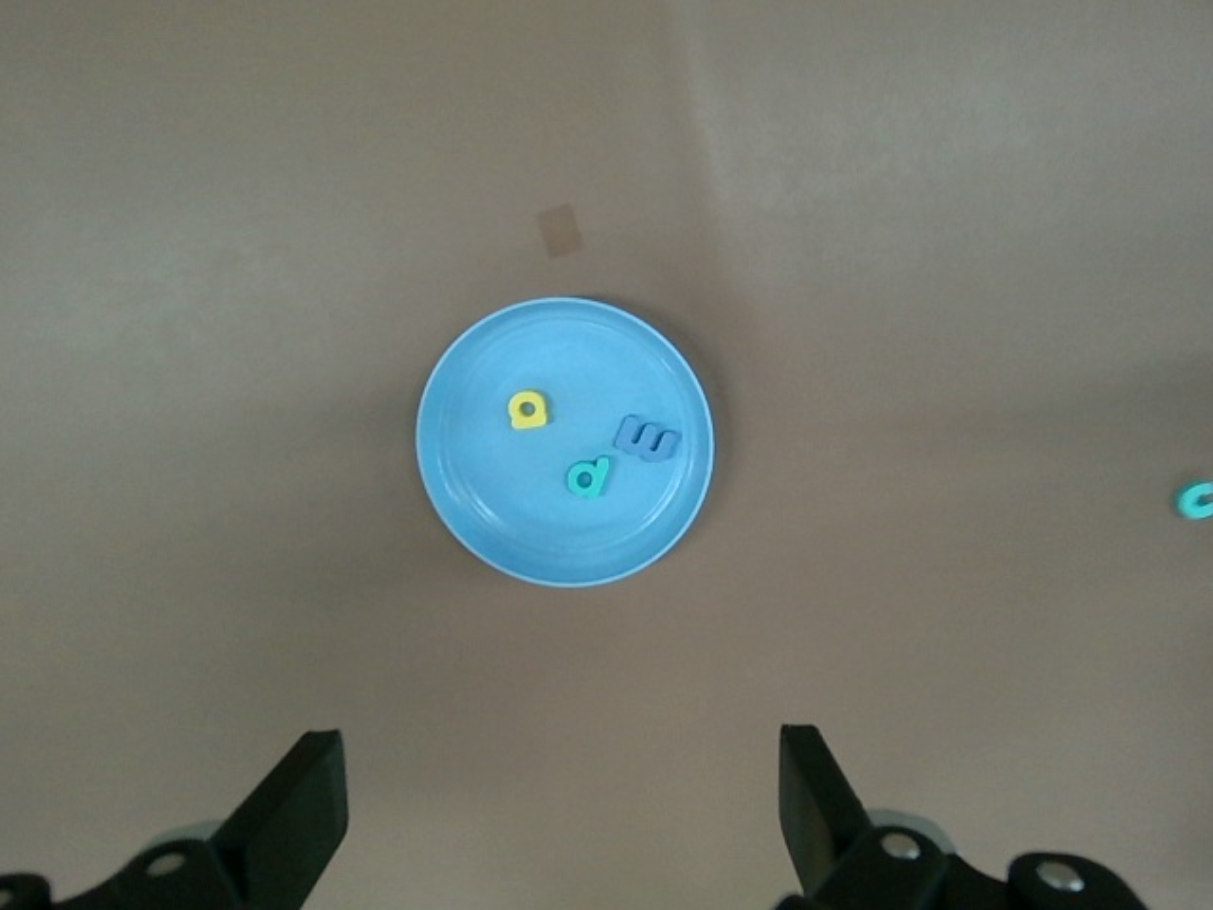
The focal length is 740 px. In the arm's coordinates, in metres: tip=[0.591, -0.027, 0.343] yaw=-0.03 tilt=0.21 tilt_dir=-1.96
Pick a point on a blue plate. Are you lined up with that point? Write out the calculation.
Blue plate: pixel (571, 501)
Spot straight below the gripper: (635, 410)
Error right in the image ~ -0.045 m
Error up in the image ~ -0.064 m
Image right, in the arm's axes = (cos(yaw), sin(yaw)) = (cos(-0.03), sin(-0.03)) = (1.000, -0.030)
Image up, in the arm's axes = (-sin(yaw), cos(yaw)) = (0.030, 1.000)
Move = error right * image right + error up * image up = -0.045 * (1.000, -0.030) + (-0.064) * (0.030, 1.000) = (-0.047, -0.063) m
New position = tip + move = (0.591, -0.027) + (-0.047, -0.063) = (0.544, -0.090) m
Length of the move = sqrt((-0.047)**2 + (-0.063)**2) = 0.079 m
Lined up (within 0.02 m)? 0.079 >= 0.02, so no
